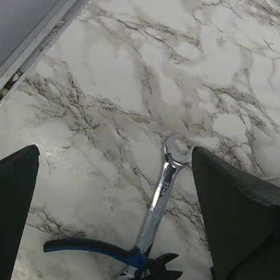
The off-center distance of the silver wrench at <159, 198> from the gripper centerline is 0.047 m right.
Looking down the gripper's axis, the fingertips are behind the silver wrench at <159, 198> by 0.058 m.
